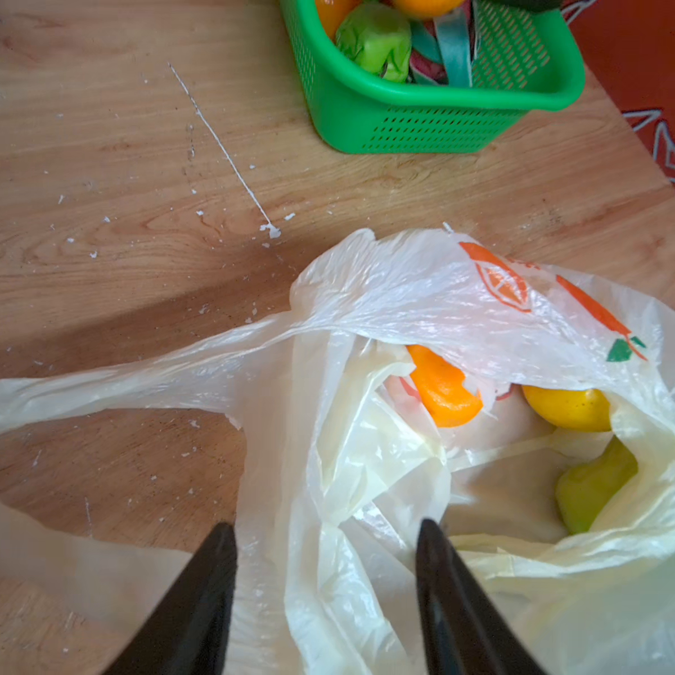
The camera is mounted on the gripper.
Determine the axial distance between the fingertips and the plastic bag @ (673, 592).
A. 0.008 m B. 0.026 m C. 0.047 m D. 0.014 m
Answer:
C
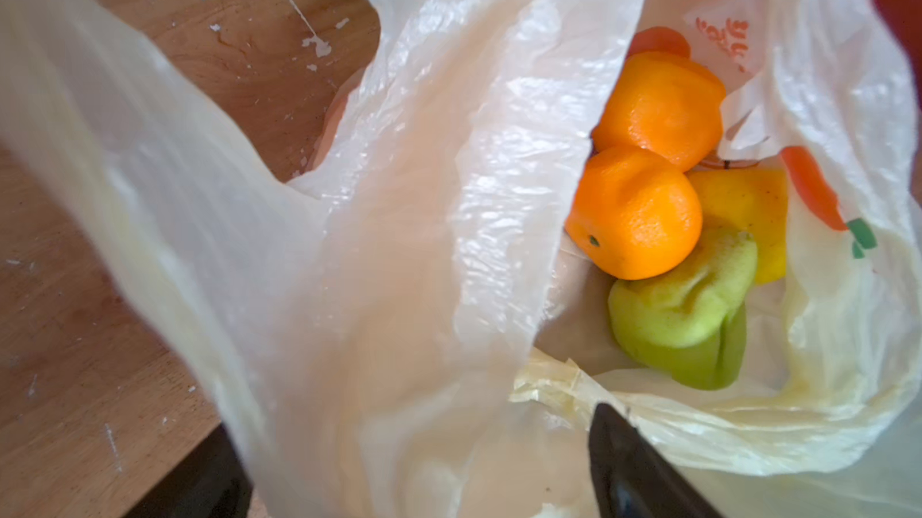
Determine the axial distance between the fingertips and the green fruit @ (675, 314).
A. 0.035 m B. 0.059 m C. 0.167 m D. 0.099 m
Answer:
D
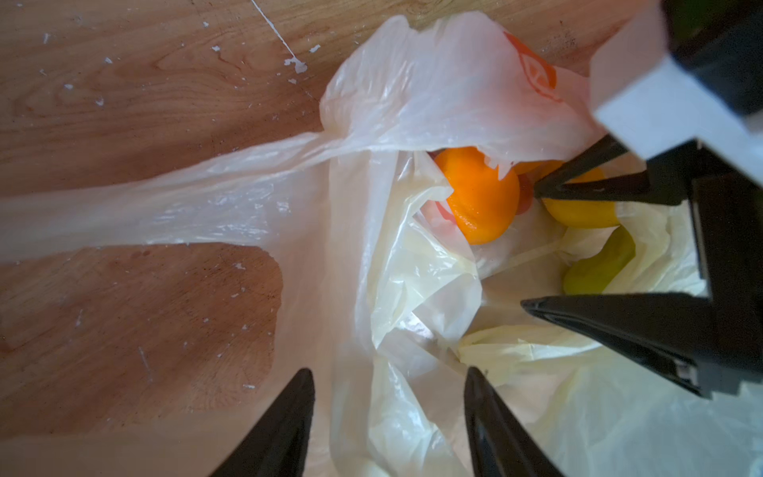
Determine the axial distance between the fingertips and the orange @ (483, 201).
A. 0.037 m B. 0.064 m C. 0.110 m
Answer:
C
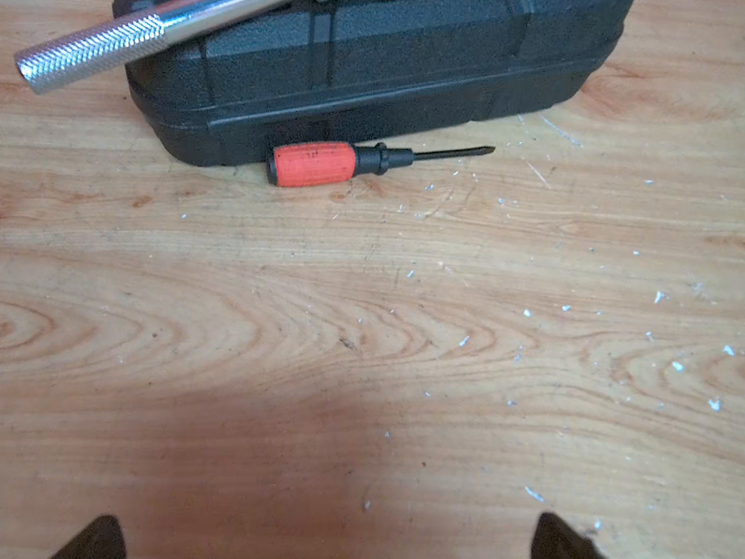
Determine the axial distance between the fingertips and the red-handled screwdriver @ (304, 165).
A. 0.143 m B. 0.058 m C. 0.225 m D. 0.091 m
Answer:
A
